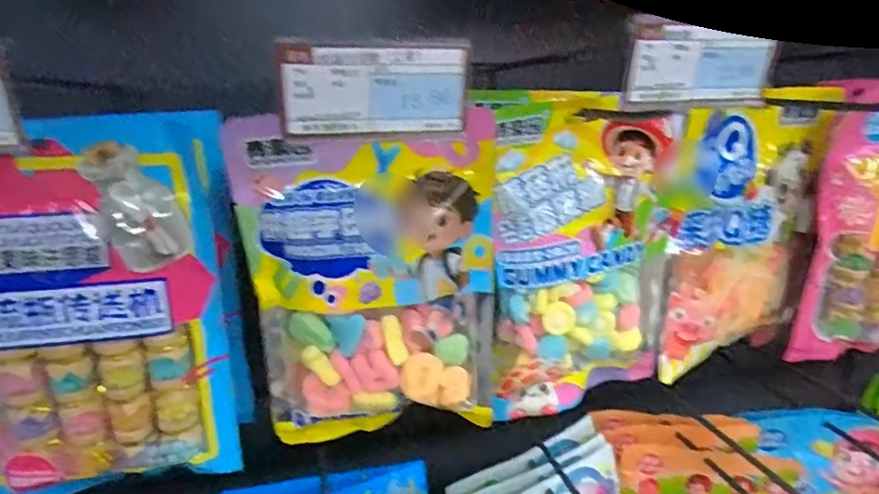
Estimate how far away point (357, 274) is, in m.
0.369
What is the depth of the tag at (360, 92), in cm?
24.3
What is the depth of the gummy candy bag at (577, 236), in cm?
42.4
